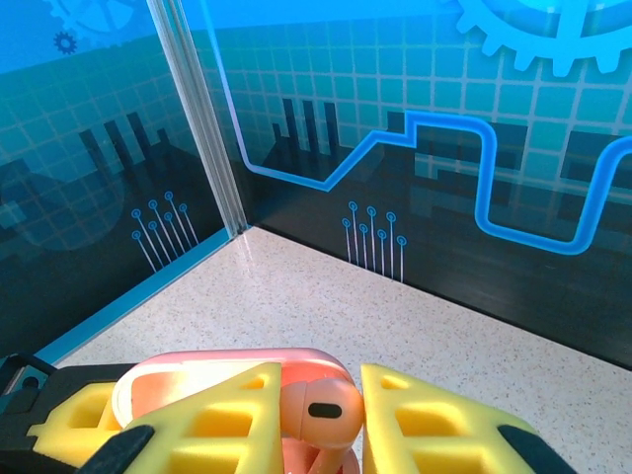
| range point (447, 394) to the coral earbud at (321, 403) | 2.6 cm |
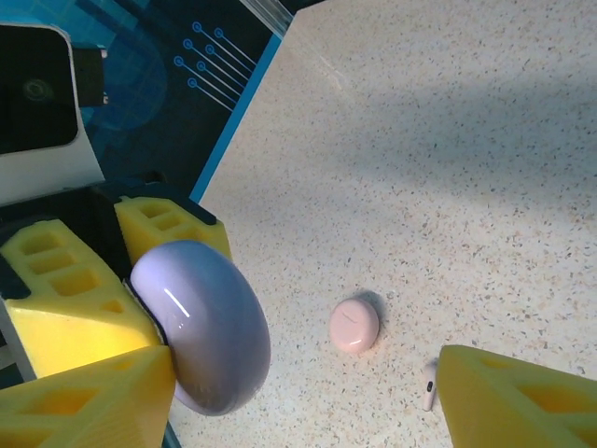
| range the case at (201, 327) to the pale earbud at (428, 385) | 22.9 cm |
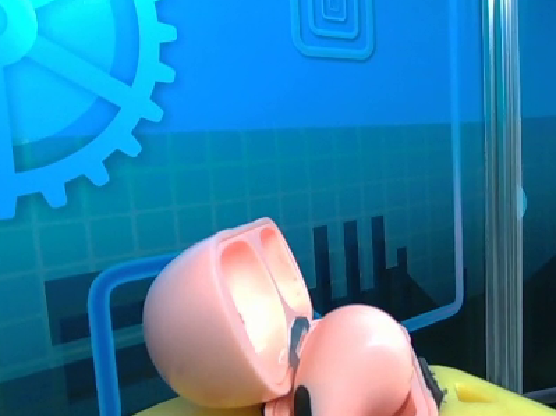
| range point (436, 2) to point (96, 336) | 54.6 cm |
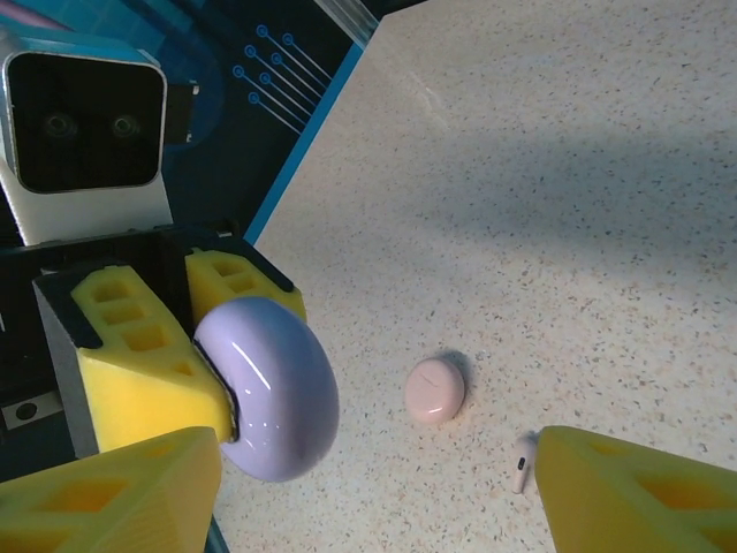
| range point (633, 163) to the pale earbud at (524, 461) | 21.8 cm |
